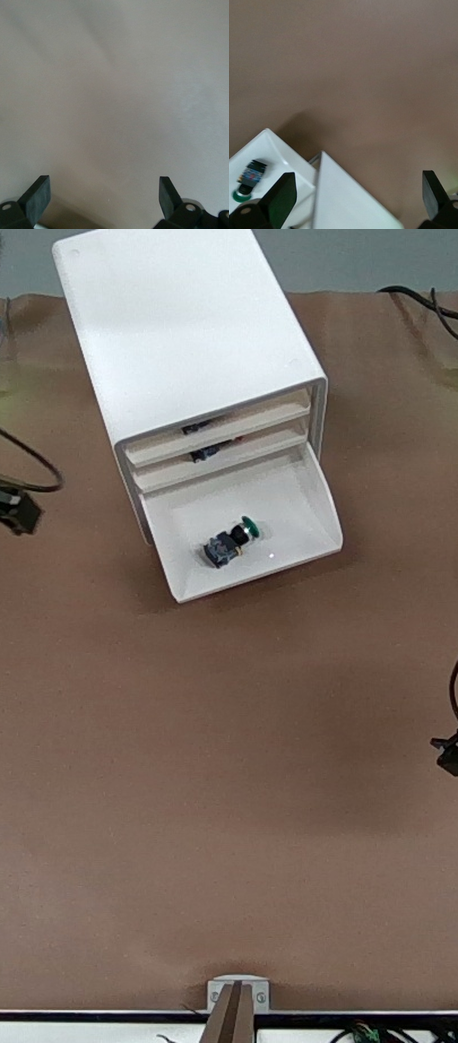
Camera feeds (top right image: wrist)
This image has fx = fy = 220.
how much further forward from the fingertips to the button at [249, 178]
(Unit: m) 0.246 meters
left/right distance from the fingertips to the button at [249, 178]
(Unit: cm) 23.3 centimeters left
